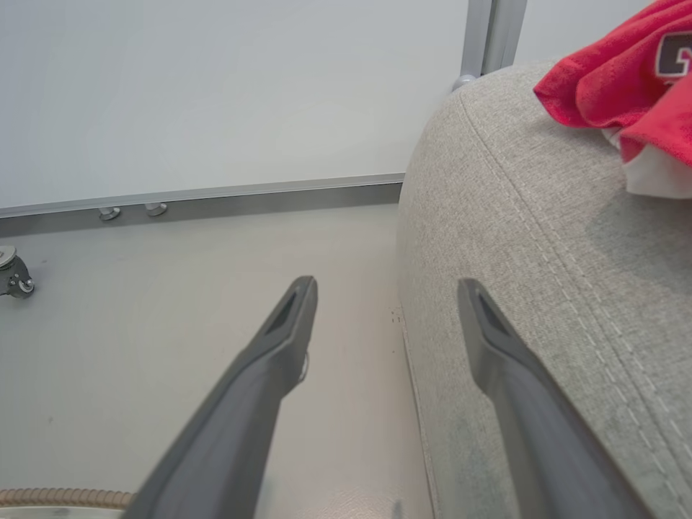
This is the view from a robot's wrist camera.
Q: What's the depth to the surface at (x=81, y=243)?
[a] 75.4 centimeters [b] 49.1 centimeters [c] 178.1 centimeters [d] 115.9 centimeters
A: a
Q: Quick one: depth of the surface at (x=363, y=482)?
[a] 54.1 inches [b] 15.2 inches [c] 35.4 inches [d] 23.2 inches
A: b
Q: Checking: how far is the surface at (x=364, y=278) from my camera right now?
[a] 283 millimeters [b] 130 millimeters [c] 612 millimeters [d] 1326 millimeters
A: c
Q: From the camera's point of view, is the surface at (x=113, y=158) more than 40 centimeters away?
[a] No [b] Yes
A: b
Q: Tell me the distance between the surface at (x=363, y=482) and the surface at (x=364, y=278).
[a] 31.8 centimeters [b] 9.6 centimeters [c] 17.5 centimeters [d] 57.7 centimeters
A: a
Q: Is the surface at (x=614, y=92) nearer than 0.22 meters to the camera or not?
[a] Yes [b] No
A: a
